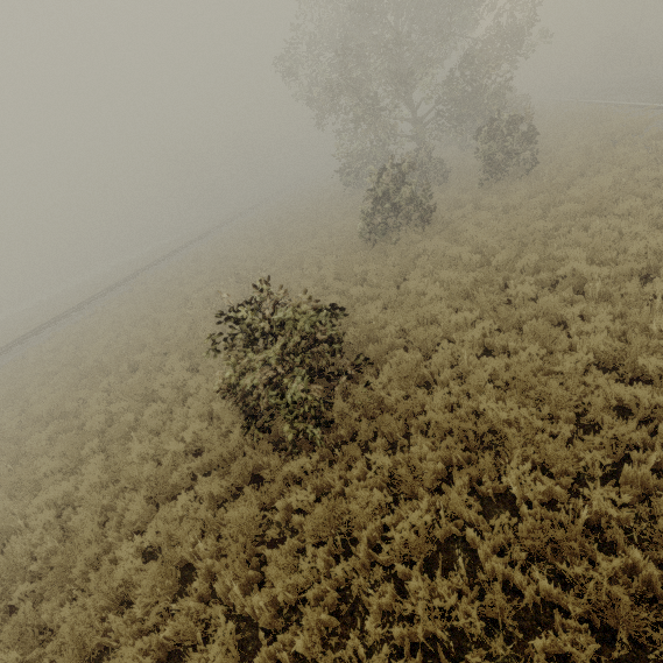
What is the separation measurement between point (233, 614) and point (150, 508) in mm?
3000

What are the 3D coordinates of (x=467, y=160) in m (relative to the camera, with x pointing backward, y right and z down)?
(-25.63, 9.42, -11.82)

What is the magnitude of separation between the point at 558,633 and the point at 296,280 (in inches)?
562

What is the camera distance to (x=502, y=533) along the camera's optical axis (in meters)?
4.53

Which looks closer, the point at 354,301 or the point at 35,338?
the point at 354,301

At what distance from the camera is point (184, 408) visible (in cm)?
967

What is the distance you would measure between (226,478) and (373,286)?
8010mm

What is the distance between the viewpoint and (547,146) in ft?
67.2

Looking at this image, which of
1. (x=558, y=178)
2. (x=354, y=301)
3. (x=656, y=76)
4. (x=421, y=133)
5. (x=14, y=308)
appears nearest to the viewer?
(x=354, y=301)

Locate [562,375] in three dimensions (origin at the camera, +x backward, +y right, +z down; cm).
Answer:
(-609, 381, 73)

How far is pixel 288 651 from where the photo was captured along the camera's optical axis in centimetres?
425

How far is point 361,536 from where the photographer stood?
4.97m

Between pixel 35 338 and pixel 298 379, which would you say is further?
pixel 35 338

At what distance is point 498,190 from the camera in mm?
16790

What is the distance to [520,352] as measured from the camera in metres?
6.77

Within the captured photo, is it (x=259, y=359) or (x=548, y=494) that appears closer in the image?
(x=548, y=494)

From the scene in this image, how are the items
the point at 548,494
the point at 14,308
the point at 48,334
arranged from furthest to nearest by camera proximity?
the point at 14,308
the point at 48,334
the point at 548,494

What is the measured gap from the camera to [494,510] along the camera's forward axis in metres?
4.92

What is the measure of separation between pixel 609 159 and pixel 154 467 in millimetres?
18787

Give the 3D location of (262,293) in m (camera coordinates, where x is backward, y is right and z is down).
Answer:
(-6.66, -1.22, -0.68)

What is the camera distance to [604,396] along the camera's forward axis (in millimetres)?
5209
